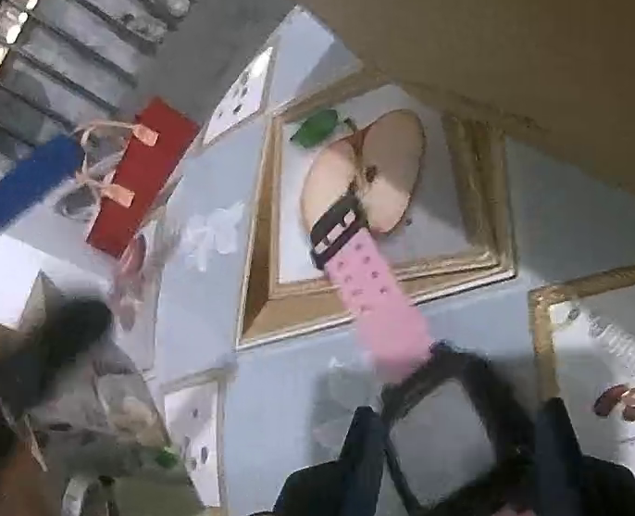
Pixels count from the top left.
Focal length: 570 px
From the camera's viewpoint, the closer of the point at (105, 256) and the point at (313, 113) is the point at (313, 113).
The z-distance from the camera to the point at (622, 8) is 2.5 in.
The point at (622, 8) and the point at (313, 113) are 8.8 in apart.
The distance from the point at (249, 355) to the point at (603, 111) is 7.0 in.
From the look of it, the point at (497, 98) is 5.8 in from the camera.
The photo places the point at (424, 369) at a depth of 6.2 in.
